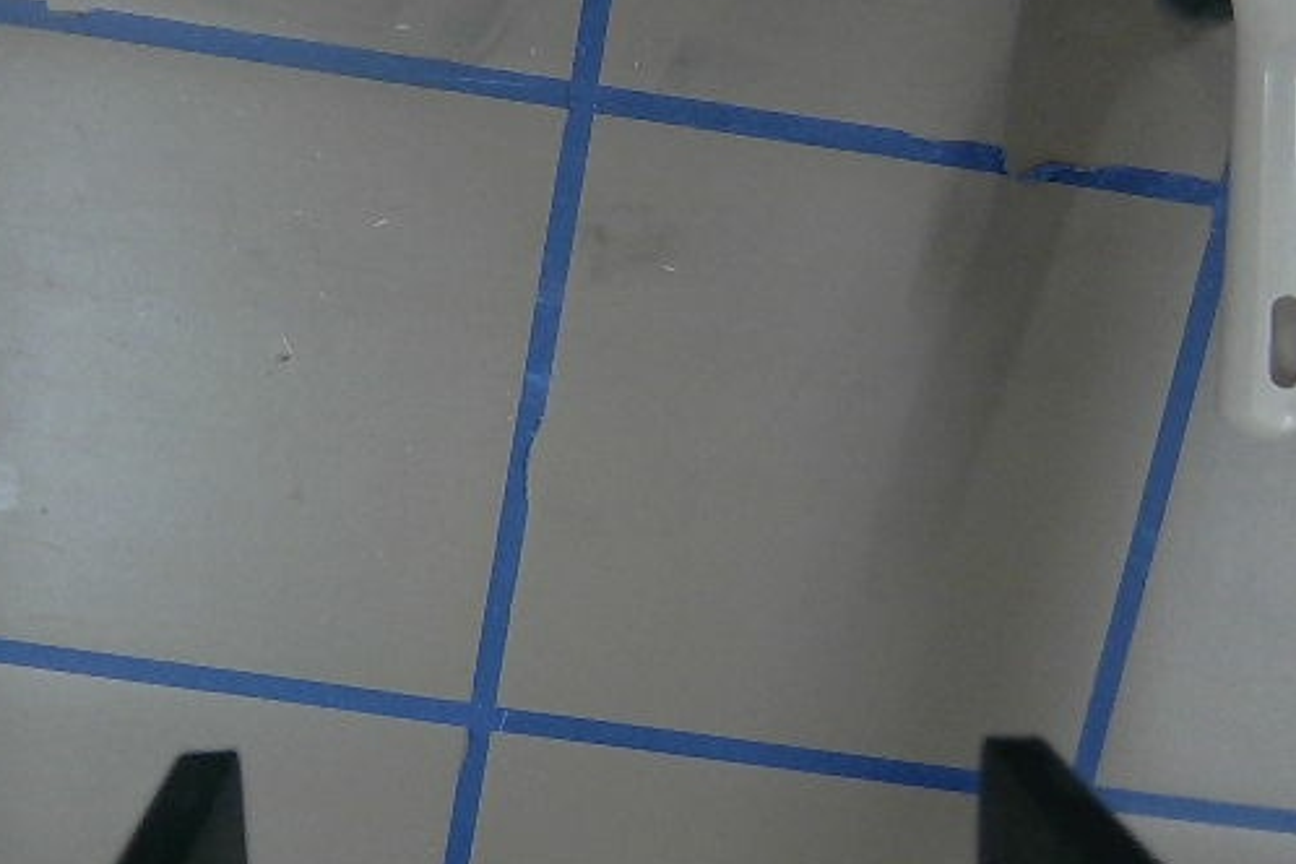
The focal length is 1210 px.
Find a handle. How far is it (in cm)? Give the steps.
Position in the image: (1273, 144)
Edge pixels: (1265, 433), (1278, 48)
Apparent span = √((1278 - 1265)² + (433 - 48)²) = 385 px
Real span ≈ 11.7 cm
Depth = focal length · real span / apparent span = 1210 · 11.7 / 385 = 36.8 cm
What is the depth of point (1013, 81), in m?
0.427
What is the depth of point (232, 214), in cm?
43.3
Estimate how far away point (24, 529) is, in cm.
45.4
